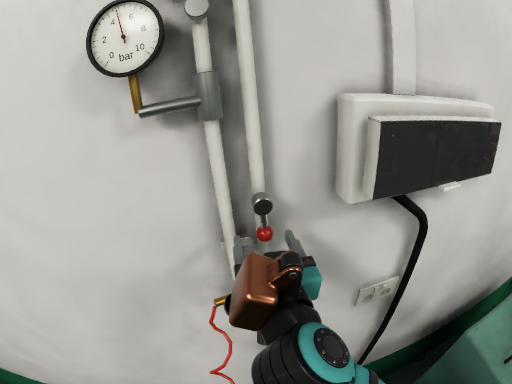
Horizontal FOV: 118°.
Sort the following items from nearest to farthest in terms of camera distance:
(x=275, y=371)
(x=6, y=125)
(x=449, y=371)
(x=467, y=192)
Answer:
(x=275, y=371), (x=6, y=125), (x=467, y=192), (x=449, y=371)

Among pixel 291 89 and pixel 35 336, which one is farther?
pixel 35 336

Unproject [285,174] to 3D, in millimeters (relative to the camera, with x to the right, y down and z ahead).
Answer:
(52, -31, 436)

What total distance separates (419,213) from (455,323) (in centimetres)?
145.4

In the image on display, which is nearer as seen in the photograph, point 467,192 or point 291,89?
point 291,89

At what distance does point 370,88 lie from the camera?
38.5cm

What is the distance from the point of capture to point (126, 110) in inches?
13.40

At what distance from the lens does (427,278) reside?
2.345 feet

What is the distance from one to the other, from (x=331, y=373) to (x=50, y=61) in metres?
0.563

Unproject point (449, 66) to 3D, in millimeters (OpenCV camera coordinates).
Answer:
(426, -276, 378)

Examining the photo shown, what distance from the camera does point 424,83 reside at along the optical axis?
0.391 meters

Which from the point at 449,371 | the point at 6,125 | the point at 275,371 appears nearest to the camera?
the point at 275,371

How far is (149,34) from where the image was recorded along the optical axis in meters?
0.252

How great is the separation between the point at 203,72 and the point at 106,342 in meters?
0.837

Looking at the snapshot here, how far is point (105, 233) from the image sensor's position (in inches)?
16.96

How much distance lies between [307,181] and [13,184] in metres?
0.614

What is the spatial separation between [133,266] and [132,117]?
1.038 ft

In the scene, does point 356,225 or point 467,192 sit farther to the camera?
point 467,192

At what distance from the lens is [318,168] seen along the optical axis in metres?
0.441

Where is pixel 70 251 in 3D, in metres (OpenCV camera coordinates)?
(-0.415, 0.133, 0.436)

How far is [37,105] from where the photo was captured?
29.7 cm

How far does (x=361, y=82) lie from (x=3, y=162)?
0.720 meters

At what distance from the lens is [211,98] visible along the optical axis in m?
0.319
